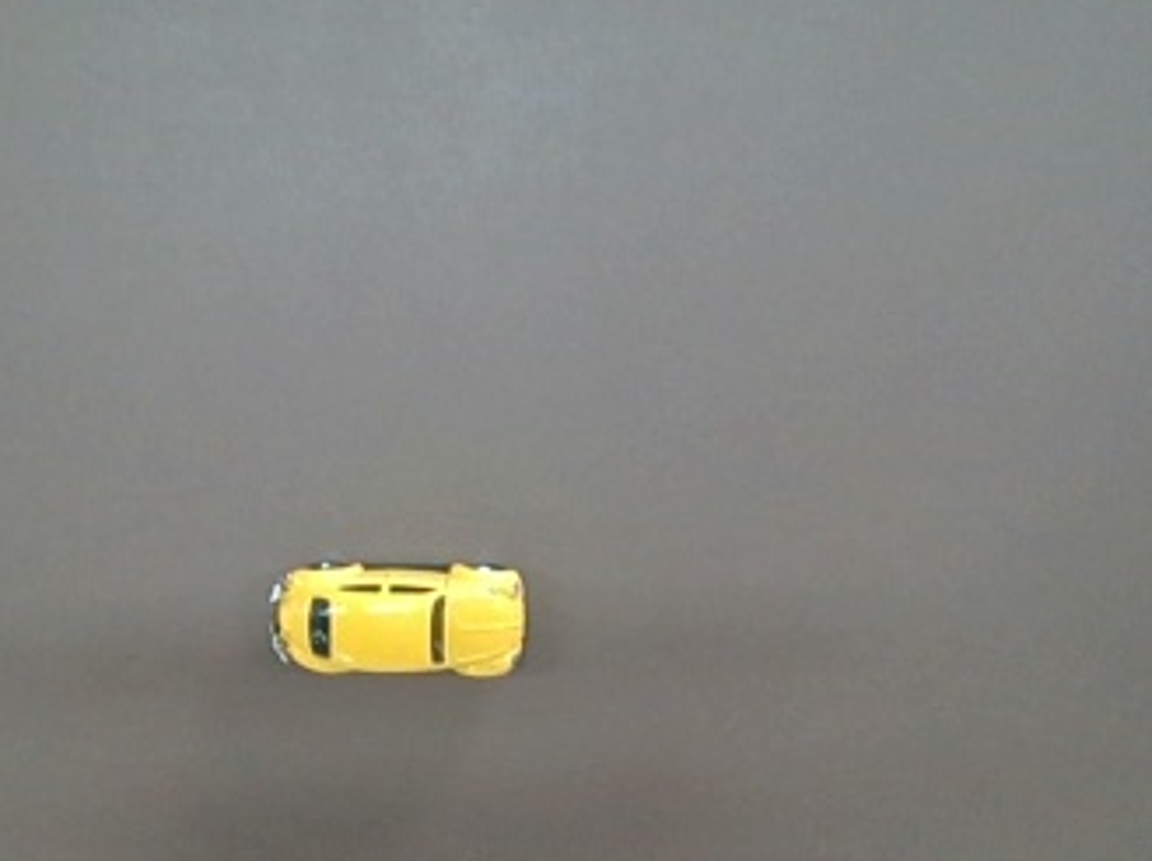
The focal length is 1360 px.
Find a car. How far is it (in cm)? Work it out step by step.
Position in the image: (400, 621)
Edges: (274, 621), (526, 621)
Apparent size = 526 - 274 = 252 px
Physical size ≈ 10.7 cm
Depth = focal length · physical size / apparent size = 1360 · 10.7 / 252 = 57.7 cm
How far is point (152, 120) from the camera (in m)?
0.559
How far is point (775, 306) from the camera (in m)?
0.575
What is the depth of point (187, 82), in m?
0.556
